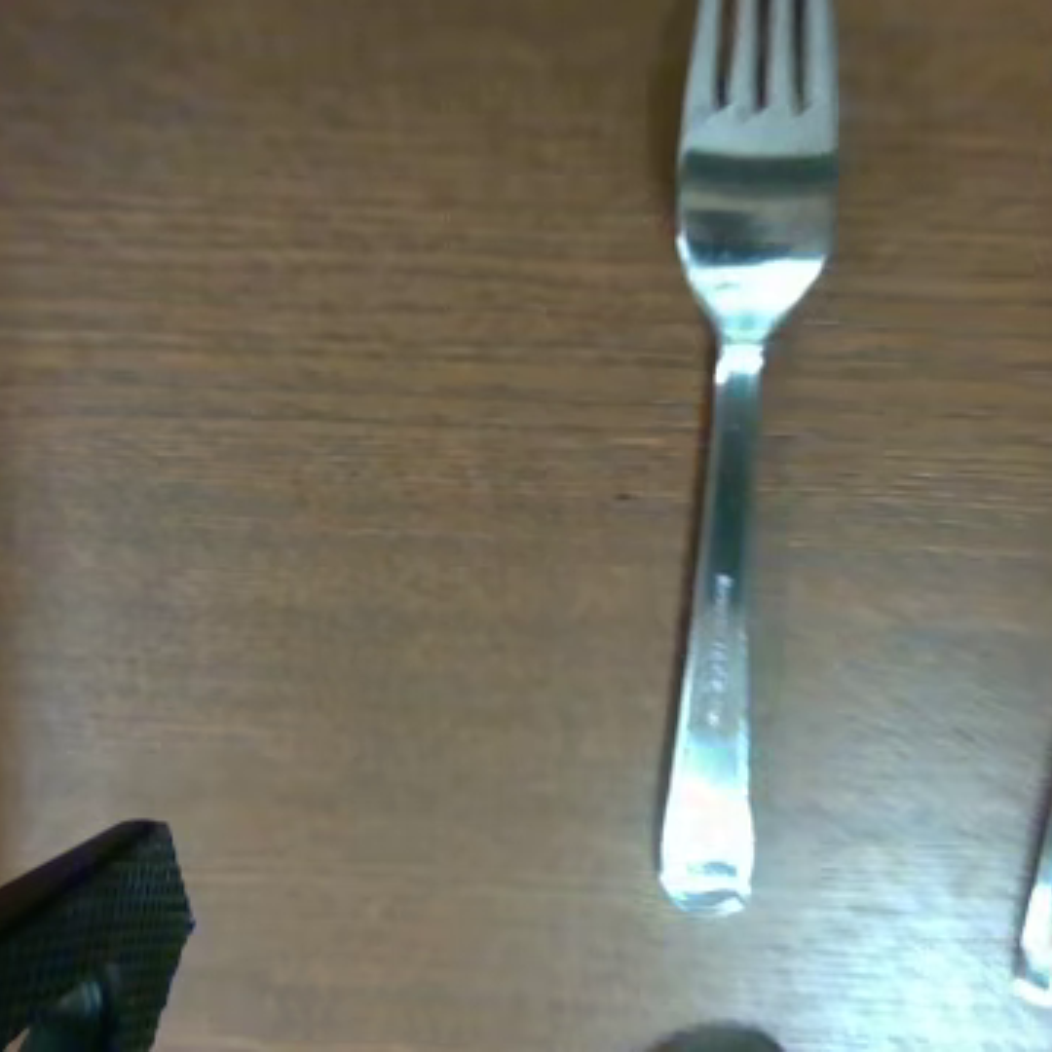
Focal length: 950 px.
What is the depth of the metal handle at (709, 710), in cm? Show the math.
Real span ~ 11.7 cm
Endpoints: (705, 910), (718, 363)
Apparent span = sqrt((718 - 705)**2 + (910 - 363)**2) = 547 px
Distance from the camera = focal length * real span / apparent span = 950 * 11.7 / 547 = 20.3 cm
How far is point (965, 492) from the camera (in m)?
0.184
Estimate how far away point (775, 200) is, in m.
0.167
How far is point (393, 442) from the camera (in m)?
0.186
